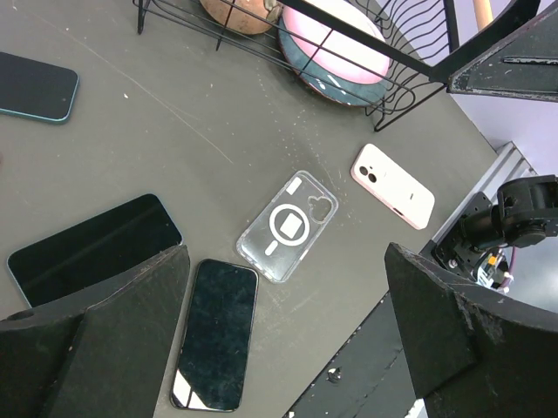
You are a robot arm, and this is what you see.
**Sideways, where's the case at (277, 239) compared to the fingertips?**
left 1.0 centimeters

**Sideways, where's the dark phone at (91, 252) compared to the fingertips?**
left 18.9 centimeters

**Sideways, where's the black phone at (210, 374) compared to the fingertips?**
left 7.4 centimeters

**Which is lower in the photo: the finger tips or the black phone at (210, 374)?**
the black phone at (210, 374)

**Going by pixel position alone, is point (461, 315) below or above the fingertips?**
below

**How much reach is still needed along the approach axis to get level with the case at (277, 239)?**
about 16.5 centimeters

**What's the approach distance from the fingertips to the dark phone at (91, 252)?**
about 9.8 centimeters

